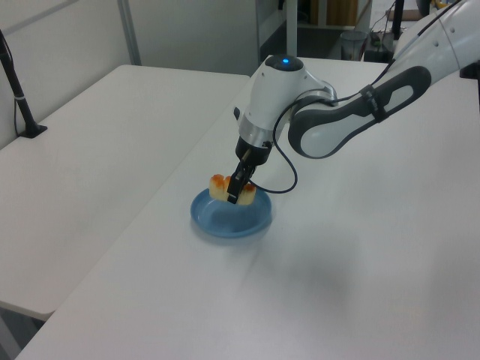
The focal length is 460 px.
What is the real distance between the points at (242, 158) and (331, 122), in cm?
23.7
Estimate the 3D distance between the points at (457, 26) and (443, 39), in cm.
2.9
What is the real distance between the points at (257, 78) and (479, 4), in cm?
38.7
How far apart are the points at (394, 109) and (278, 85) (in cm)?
20.9
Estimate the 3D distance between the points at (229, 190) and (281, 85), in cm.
27.6
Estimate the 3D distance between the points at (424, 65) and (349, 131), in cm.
16.2
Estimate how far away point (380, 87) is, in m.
0.771
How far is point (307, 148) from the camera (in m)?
0.817
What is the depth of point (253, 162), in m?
0.965
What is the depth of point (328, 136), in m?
0.802
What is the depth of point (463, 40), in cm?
74.9
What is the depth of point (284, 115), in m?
0.901
